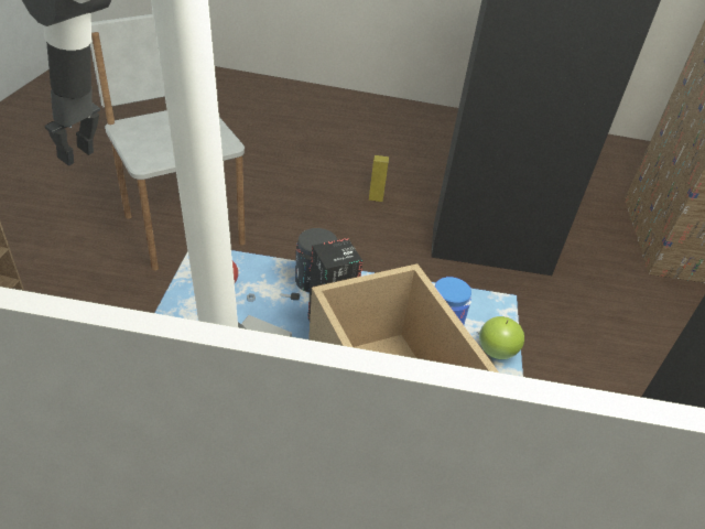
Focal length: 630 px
Is the point at (321, 374) nearer to the point the photo was taken from than the point at (340, 289)?
Yes
Find the depth of the point at (386, 265).
2.63 m
Looking at this photo, what's the depth of the point at (371, 344)?
1.20 m
